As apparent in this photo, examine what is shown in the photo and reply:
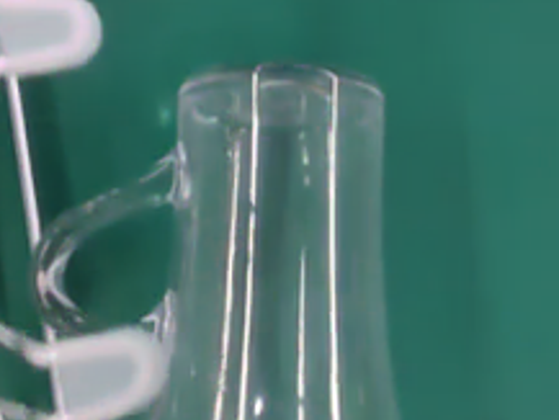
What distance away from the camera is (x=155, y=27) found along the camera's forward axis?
44.7cm

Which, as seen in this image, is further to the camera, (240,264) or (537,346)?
(537,346)

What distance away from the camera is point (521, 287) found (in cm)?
48.1

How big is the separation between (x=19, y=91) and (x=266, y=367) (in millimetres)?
136

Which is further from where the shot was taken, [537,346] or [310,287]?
[537,346]

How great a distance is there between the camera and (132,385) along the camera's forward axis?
0.276m

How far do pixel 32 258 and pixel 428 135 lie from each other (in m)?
0.163

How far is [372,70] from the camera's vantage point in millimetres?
470

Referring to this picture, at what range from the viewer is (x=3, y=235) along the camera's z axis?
16.81 inches

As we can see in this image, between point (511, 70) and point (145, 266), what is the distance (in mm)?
175

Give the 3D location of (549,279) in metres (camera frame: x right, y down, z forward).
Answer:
(0.114, 0.030, 0.485)

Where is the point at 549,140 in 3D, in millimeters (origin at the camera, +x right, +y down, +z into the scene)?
(116, -30, 490)

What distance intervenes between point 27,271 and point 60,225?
0.065ft

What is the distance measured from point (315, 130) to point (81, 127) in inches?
3.38

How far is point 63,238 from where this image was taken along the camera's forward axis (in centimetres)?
43.1

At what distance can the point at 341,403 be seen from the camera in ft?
1.491

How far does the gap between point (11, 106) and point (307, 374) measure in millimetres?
148

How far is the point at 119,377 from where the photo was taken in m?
0.275

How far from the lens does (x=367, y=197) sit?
0.453m

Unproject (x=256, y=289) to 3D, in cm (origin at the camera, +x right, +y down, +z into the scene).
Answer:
(-0.9, 3.0, 44.7)
